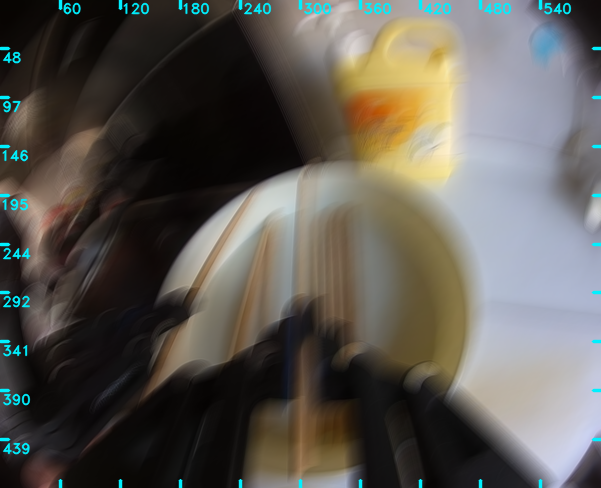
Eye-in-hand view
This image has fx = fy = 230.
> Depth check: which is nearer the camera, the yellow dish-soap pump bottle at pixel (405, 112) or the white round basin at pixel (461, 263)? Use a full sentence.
Depth-wise, of the yellow dish-soap pump bottle at pixel (405, 112) and the white round basin at pixel (461, 263), the nearer is the white round basin.
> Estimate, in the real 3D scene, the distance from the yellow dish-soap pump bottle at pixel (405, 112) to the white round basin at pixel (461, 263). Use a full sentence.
The direct distance between the yellow dish-soap pump bottle at pixel (405, 112) and the white round basin at pixel (461, 263) works out to 17.3 centimeters.
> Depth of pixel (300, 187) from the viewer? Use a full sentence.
Seen from the camera, pixel (300, 187) lies at a depth of 26.0 centimeters.
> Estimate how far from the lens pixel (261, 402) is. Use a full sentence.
Measured from the camera, pixel (261, 402) is 6.5 centimeters away.
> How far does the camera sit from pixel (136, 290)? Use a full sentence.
Looking through the camera, pixel (136, 290) is about 22.2 centimeters away.
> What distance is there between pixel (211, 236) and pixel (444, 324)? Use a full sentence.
The distance separating pixel (211, 236) and pixel (444, 324) is roughly 26.4 centimeters.
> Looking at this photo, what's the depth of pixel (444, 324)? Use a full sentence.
Relative to the camera, pixel (444, 324) sits at a depth of 16.3 centimeters.
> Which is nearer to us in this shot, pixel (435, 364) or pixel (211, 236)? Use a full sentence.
Looking at pixel (435, 364) and pixel (211, 236), what sits nearer the lens is pixel (435, 364).
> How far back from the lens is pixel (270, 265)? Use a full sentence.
The range from the camera to pixel (270, 265) is 26.0 centimeters.
